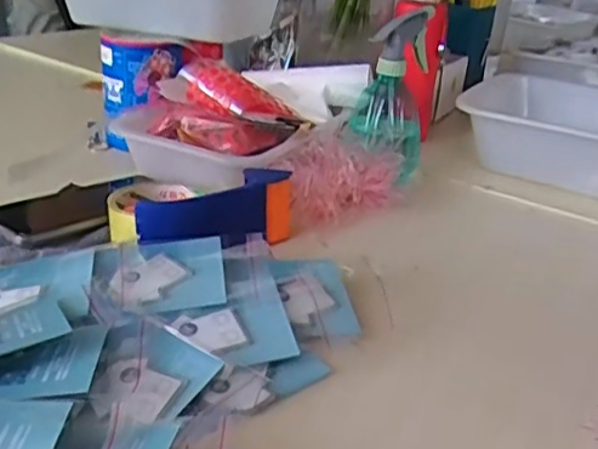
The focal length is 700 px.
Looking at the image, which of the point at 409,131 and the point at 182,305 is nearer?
the point at 182,305

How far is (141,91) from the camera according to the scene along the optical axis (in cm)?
76.2

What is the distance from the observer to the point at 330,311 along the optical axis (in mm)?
507

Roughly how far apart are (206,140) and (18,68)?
0.602 m

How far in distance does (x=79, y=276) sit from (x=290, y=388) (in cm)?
17.9

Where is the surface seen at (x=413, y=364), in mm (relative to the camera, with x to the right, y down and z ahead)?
(80, 98, 486)

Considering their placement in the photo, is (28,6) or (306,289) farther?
(28,6)

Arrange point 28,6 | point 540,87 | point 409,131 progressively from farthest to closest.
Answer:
1. point 28,6
2. point 540,87
3. point 409,131

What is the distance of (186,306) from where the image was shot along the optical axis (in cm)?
48.7

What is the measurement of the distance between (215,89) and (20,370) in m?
0.365

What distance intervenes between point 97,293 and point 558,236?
0.463 meters

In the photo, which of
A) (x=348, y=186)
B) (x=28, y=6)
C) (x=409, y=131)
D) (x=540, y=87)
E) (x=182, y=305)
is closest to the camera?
(x=182, y=305)

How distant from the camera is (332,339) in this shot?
0.486m

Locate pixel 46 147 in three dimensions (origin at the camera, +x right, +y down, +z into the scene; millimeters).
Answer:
(-361, -110, 1012)

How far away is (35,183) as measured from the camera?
685 mm

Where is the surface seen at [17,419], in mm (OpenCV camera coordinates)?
(-139, 96, 353)

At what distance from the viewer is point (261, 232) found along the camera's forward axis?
0.559 m

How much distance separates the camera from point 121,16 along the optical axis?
0.801 metres

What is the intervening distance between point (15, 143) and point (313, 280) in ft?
2.310

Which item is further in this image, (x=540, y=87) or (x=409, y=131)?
(x=540, y=87)

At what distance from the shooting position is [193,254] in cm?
53.9

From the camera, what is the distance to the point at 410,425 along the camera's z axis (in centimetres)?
43.8

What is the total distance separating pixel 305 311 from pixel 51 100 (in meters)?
0.724
